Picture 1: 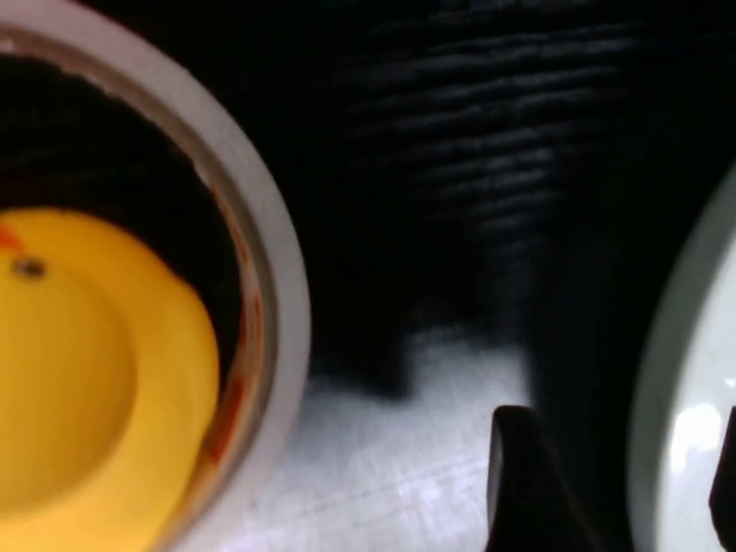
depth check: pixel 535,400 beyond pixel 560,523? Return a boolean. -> true
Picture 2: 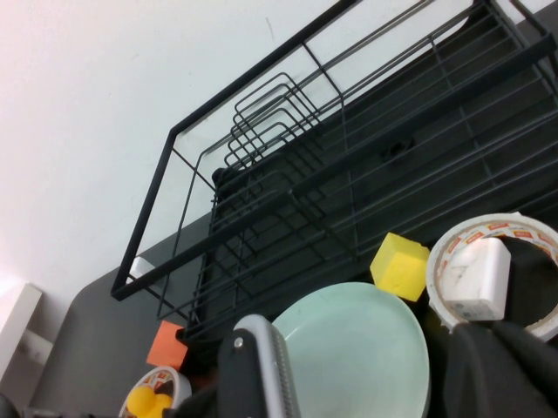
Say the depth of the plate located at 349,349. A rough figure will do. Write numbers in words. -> forty-four centimetres
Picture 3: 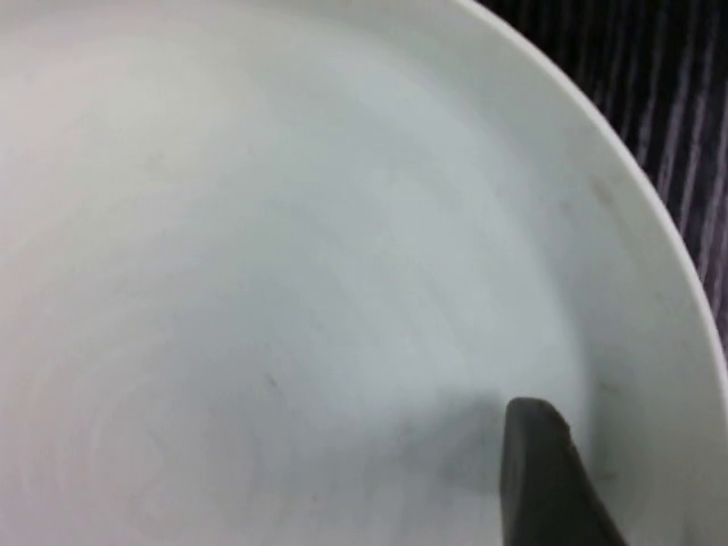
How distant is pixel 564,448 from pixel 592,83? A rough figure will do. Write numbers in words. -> eight centimetres
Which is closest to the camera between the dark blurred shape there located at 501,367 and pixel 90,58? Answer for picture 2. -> the dark blurred shape there located at 501,367
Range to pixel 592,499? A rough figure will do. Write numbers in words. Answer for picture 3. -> eight centimetres
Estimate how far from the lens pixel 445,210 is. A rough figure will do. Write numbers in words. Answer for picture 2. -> forty-eight centimetres
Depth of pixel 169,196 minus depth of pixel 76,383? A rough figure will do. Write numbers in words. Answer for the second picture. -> twelve centimetres
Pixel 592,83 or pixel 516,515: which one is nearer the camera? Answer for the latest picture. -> pixel 516,515
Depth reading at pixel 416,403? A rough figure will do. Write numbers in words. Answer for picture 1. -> fifteen centimetres
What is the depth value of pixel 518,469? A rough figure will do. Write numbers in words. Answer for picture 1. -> nine centimetres
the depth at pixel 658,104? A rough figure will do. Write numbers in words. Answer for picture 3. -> fourteen centimetres
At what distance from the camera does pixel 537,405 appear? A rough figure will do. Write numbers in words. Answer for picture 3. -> eleven centimetres
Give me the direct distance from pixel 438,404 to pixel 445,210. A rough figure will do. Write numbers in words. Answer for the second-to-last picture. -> eighteen centimetres
